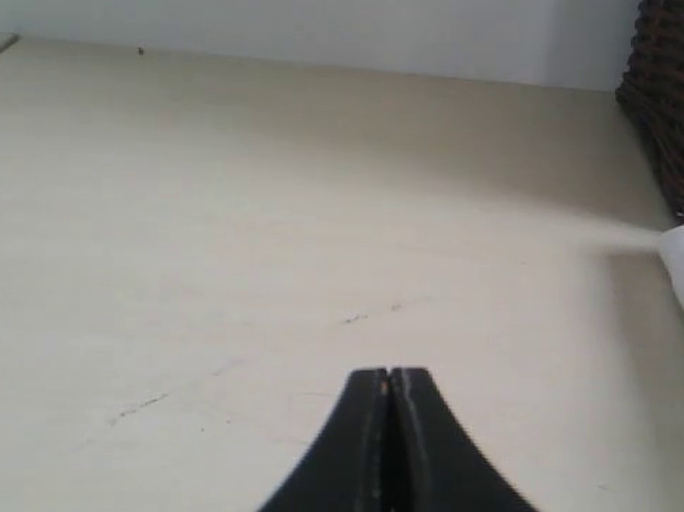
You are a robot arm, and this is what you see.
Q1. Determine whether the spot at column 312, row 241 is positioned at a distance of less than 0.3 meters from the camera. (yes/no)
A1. No

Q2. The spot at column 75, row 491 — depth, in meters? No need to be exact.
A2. 0.30 meters

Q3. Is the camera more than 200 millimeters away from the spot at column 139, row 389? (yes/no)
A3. Yes

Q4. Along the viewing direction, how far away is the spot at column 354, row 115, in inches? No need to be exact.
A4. 24 inches

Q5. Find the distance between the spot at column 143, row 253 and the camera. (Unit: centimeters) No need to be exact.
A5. 43 centimeters

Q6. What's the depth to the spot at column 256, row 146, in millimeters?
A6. 545 millimeters

